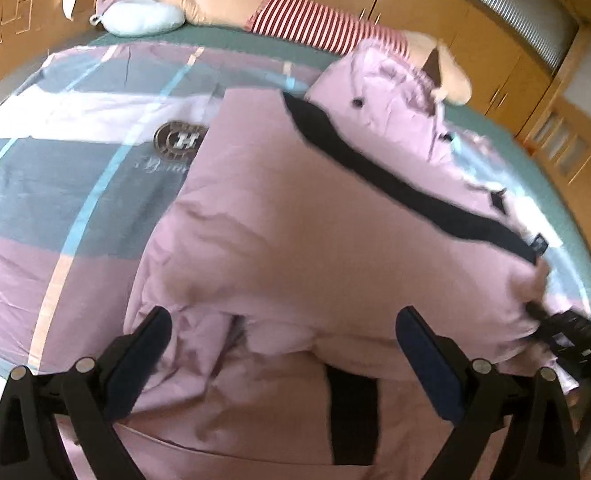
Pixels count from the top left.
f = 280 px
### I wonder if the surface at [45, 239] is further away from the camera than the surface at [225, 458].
Yes

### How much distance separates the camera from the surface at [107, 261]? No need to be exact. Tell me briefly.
It's roughly 18 centimetres from the lens.

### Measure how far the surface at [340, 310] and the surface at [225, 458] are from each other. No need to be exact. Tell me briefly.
About 10 centimetres, straight-line.

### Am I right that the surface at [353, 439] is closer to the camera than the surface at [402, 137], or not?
Yes

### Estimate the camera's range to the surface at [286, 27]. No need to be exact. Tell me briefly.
It's roughly 67 centimetres from the lens.

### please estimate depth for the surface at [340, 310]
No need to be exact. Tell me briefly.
15 centimetres from the camera.

